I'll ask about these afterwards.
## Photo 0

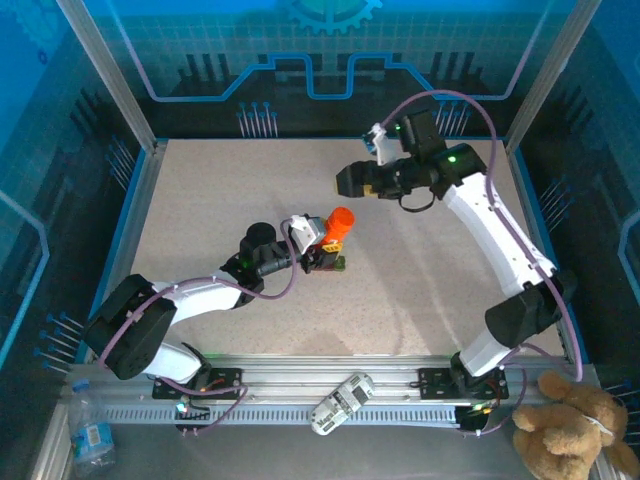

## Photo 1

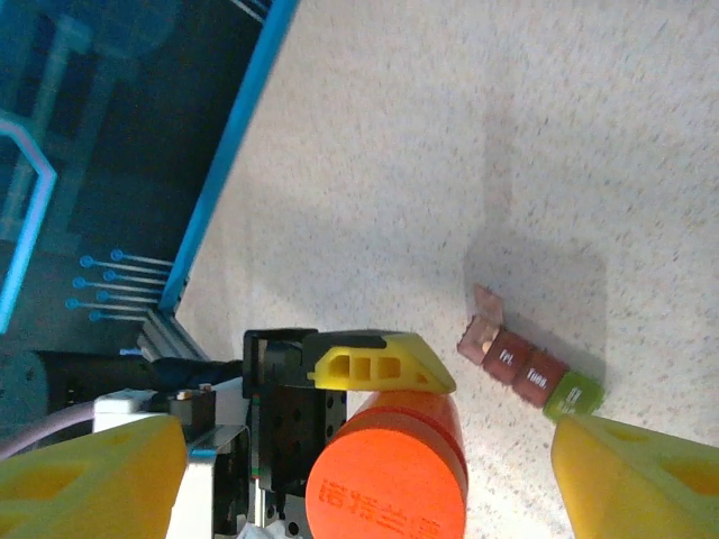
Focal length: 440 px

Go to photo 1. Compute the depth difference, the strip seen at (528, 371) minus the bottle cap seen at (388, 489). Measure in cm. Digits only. 21.0
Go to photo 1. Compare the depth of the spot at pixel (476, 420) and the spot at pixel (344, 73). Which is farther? spot at pixel (344, 73)
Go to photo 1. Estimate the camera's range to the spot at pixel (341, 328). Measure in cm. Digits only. 49.6
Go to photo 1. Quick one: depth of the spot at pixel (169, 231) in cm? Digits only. 73.7
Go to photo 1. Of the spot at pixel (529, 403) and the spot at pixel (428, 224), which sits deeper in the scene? spot at pixel (428, 224)
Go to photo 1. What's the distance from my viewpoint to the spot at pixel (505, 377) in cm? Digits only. 35.3
